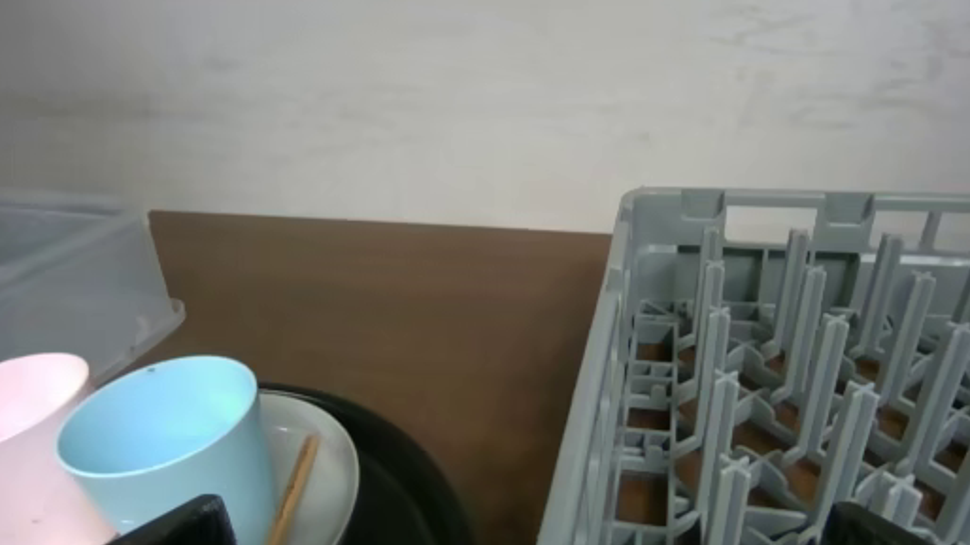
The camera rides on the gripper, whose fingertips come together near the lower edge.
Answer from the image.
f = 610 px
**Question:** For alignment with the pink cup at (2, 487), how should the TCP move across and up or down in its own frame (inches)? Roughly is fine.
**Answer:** 8 inches left, 4 inches down

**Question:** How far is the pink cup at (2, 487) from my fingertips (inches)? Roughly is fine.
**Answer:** 10 inches

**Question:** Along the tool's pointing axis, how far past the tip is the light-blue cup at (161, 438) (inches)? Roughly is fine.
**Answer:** 6 inches

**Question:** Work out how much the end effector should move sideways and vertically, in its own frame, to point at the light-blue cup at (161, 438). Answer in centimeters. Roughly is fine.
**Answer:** 17 centimeters left, 10 centimeters down

